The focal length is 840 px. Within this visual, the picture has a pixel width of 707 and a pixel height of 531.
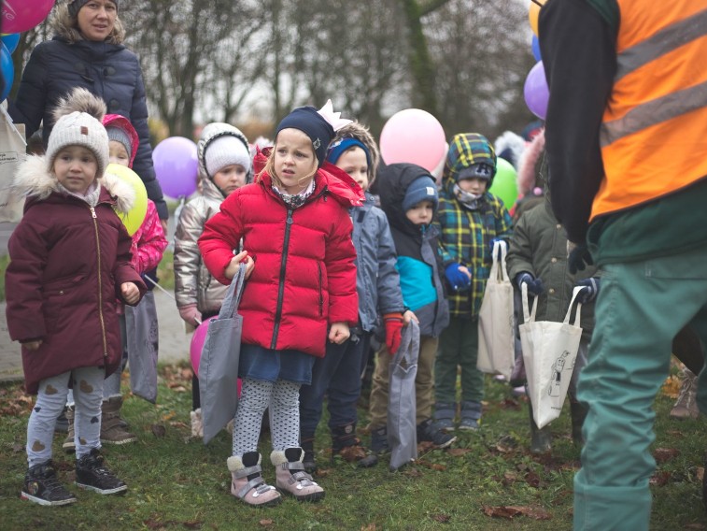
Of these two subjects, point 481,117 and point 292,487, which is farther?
point 481,117

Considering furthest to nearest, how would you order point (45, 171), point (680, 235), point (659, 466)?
1. point (659, 466)
2. point (45, 171)
3. point (680, 235)

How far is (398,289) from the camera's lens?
4.89 meters

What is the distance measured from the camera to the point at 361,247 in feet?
15.8

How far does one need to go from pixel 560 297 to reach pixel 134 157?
279cm

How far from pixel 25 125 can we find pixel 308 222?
1.93 meters

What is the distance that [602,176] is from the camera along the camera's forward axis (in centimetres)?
297

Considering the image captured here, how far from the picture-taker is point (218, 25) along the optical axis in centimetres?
2428

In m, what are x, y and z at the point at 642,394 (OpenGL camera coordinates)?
(0.93, -0.41, -2.72)

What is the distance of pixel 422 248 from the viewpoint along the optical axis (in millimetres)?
5366

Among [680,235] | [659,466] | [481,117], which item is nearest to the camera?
[680,235]

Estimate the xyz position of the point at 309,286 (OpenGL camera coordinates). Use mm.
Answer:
(-221, -106, -4199)

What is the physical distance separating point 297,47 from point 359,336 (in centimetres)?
2519

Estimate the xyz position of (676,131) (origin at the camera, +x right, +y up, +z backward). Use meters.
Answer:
(1.03, 0.43, -2.70)

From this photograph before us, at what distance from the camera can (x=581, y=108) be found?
2819mm

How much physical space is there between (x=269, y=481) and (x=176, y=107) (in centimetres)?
2202

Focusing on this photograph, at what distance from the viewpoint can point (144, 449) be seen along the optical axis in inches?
191

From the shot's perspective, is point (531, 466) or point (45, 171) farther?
point (531, 466)

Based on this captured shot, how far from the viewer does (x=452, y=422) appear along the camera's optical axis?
5785 mm

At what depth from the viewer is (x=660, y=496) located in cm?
417

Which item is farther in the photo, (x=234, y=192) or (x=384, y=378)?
(x=384, y=378)

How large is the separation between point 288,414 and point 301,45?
84.8 feet

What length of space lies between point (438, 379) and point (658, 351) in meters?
3.26
